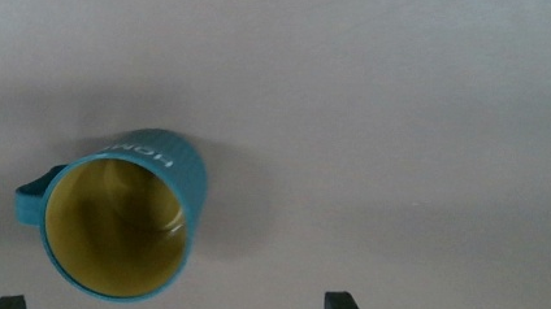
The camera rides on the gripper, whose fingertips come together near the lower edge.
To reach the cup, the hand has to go left.
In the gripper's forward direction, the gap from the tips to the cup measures 192 mm.
